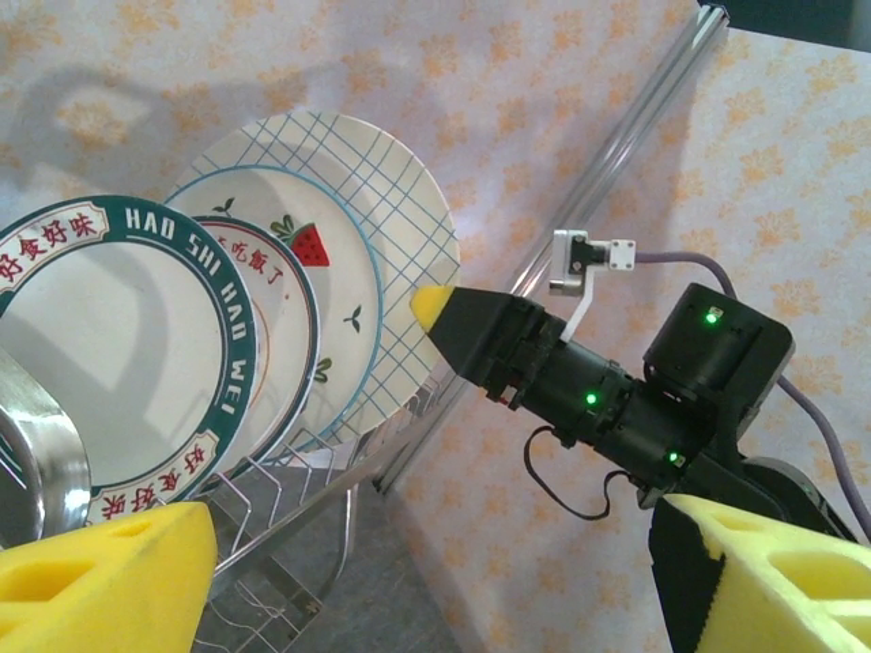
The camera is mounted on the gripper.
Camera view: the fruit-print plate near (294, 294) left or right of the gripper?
My answer: left.
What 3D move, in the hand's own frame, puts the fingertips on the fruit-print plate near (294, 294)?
Using the gripper's own axes, the move from the fingertips to the fruit-print plate near (294, 294) is 9 cm to the left, 5 cm down and 24 cm forward.
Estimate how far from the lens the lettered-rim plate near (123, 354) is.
Maybe 28 cm.
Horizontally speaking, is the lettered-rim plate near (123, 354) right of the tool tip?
No.
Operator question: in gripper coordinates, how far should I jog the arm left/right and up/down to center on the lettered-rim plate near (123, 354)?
You'd move 17 cm to the left and 6 cm down.
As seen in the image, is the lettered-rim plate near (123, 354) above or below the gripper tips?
In the image, the lettered-rim plate near (123, 354) is above the gripper tips.
